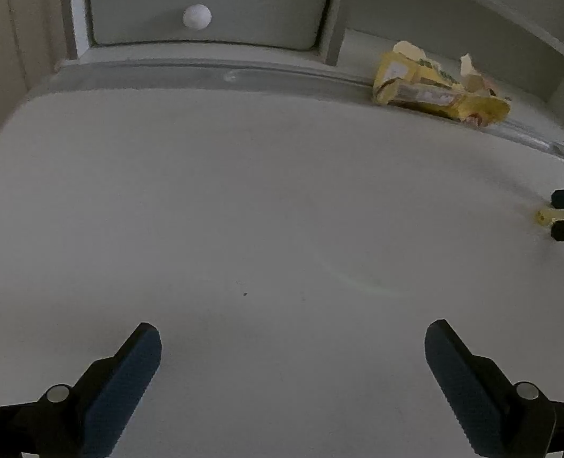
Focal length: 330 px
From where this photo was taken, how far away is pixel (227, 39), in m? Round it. ~0.27 m
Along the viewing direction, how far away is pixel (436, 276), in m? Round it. ~0.16 m
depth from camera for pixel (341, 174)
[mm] ~188 mm
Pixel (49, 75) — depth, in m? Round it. ~0.22 m
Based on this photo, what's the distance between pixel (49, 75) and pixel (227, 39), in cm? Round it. ~17 cm
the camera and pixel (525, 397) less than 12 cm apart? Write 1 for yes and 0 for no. 1
